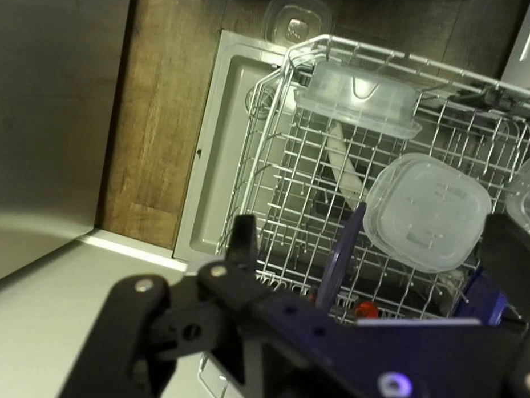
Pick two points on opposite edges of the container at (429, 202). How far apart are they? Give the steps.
Actual size ≈ 14.7 cm
Edges: (400, 261), (448, 165)
Apparent size = √((448 − 400)² + (261 − 165)²) = 107 px
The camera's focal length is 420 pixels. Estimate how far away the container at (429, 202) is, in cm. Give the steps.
Depth = focal length × actual size / apparent size = 420 × 14.7 / 107 = 57.7 cm
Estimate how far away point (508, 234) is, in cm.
14.3
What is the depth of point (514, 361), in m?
0.078
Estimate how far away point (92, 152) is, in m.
1.111
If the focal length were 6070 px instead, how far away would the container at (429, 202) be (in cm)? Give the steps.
Depth = focal length × actual size / apparent size = 6070 × 14.7 / 107 = 833.9 cm
